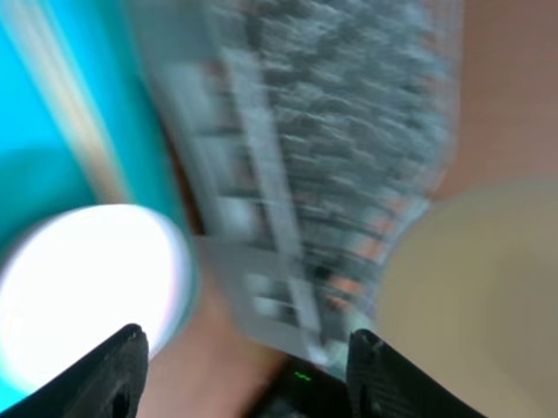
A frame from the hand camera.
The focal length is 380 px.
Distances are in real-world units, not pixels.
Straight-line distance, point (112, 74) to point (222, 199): 0.120 meters.
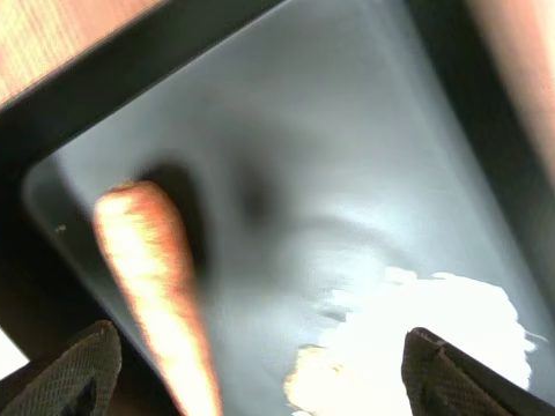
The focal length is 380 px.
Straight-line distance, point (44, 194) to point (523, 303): 0.228 meters.
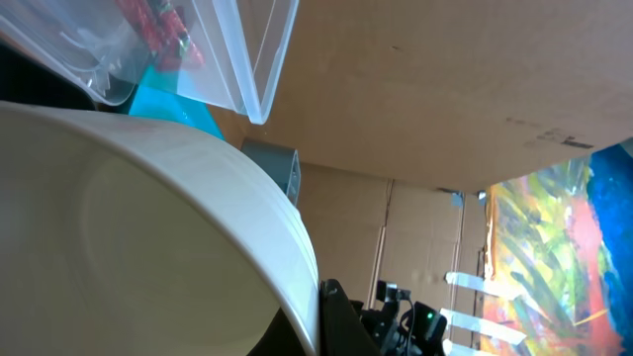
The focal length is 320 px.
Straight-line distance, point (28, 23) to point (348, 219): 1.212 meters.
